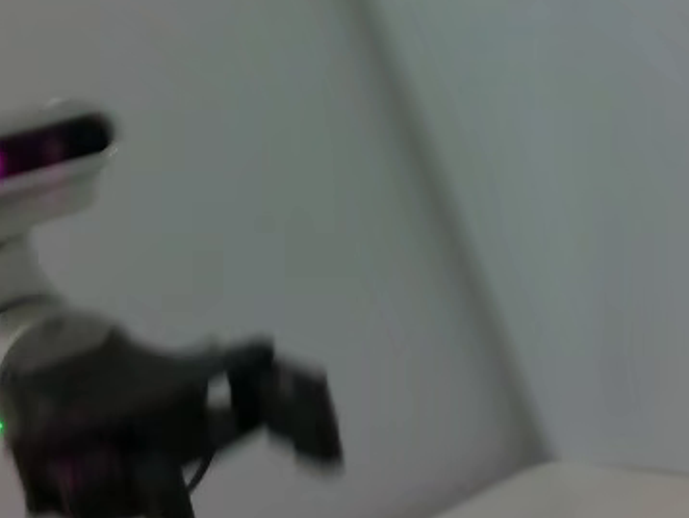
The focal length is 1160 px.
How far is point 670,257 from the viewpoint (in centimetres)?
82.1

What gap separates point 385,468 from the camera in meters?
1.023

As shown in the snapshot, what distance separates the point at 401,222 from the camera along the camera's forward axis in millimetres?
1042

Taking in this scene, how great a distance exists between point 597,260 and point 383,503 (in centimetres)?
29.5

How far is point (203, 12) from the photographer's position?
3.273 ft

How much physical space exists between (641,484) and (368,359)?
25.6cm

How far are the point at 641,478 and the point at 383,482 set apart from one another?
0.226m

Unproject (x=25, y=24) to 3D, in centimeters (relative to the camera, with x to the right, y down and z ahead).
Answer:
(-25.8, -19.1, 94.6)

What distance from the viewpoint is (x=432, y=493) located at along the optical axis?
103.3 centimetres

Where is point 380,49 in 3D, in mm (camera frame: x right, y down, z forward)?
(32, -188, 1035)

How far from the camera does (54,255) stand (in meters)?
0.941

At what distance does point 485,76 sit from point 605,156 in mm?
132

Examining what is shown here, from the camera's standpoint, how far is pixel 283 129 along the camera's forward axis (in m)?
1.016

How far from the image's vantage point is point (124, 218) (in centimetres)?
96.3

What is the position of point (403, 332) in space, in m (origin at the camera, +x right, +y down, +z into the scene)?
(0.052, 0.065, 1.036)

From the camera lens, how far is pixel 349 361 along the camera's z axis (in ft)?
3.342

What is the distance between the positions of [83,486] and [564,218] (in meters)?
0.535

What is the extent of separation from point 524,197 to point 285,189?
0.213 metres
